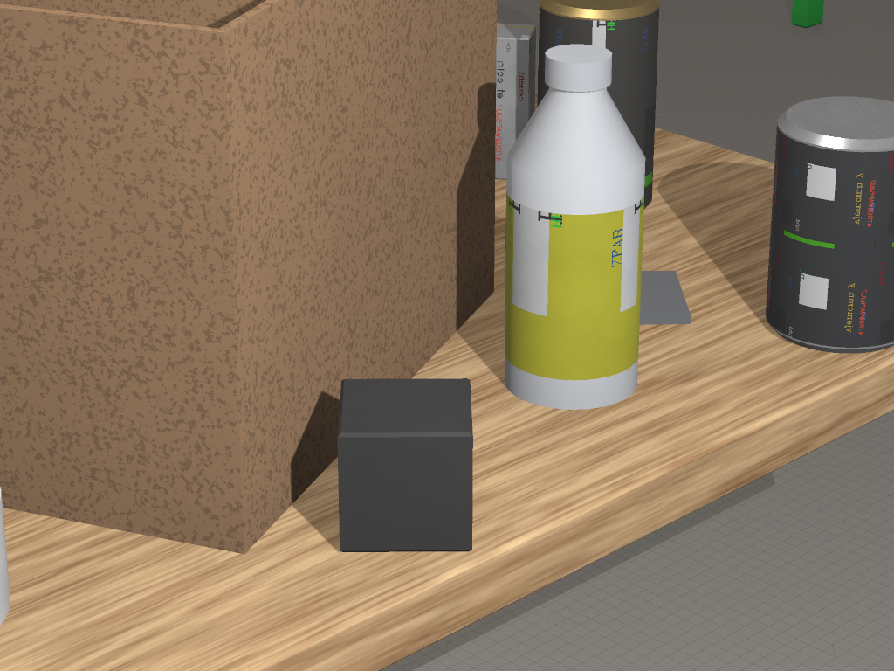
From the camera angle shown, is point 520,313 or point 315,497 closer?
point 315,497

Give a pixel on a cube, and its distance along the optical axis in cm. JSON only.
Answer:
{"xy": [405, 465], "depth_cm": 93.6}

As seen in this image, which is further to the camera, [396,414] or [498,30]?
[498,30]

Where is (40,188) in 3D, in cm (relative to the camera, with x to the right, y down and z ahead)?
(-16.1, -5.8, 92.0)

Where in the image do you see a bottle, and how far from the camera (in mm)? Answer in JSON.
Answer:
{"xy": [574, 241], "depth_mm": 1044}

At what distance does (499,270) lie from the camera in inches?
48.64

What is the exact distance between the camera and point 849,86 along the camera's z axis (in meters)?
3.842

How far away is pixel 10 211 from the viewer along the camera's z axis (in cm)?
92.9

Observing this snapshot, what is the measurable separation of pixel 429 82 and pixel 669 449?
7.95 inches

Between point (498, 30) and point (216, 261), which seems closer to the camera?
point (216, 261)

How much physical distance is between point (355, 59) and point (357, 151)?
0.135 feet

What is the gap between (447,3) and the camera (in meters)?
1.081

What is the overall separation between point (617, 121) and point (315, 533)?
0.234m

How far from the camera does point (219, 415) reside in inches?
36.61

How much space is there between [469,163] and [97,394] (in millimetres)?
270

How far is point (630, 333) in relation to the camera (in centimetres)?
107.8

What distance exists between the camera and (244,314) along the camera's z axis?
91.7 cm

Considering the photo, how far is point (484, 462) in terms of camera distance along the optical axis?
1028mm

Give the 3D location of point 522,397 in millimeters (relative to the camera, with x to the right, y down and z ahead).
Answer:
(35, 29, 1087)
